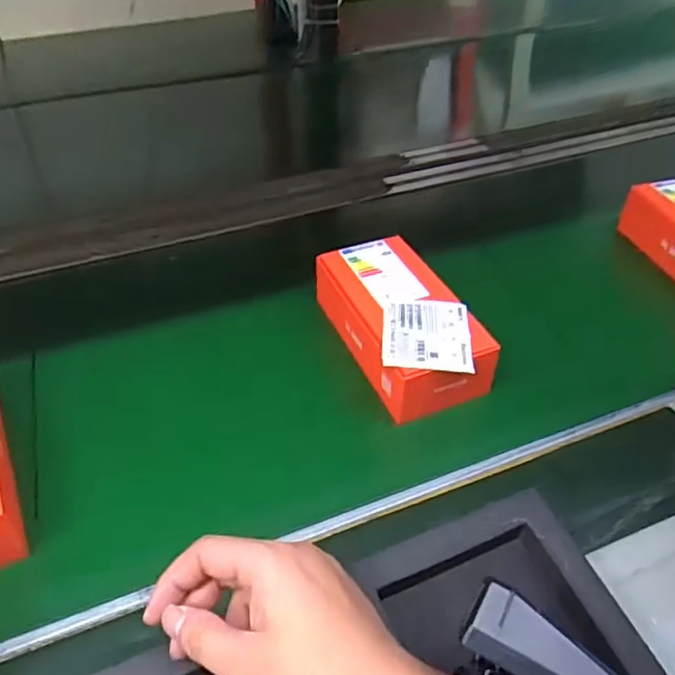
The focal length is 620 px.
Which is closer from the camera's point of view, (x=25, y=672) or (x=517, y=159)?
(x=25, y=672)

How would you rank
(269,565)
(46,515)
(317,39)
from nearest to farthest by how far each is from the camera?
(269,565) → (46,515) → (317,39)

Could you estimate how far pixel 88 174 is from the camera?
1.461 m

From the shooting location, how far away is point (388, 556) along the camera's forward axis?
1.203 ft

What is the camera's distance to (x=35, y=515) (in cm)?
46.4

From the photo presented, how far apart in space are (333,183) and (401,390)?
433 millimetres

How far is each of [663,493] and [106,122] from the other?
1373mm

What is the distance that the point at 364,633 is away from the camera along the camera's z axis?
0.279m

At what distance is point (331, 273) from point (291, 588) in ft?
1.188

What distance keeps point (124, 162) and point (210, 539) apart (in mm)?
1345

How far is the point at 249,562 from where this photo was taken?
29.2cm

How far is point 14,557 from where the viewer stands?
1.400 feet

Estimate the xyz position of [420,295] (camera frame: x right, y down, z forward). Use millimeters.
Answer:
(76, -39, 568)

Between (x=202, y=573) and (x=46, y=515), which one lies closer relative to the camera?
(x=202, y=573)

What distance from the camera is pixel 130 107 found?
1426 millimetres

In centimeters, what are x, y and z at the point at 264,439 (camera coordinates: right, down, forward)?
(-6.6, 9.1, 55.7)

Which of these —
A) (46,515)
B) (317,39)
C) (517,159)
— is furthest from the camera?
(317,39)

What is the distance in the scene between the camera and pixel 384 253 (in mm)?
616

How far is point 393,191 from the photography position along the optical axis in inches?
33.48

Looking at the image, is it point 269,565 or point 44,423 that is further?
point 44,423

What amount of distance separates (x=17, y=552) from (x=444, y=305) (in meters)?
0.386

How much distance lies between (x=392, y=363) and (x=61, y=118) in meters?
1.230

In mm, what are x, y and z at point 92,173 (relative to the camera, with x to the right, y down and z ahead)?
(-579, -388, 1462)
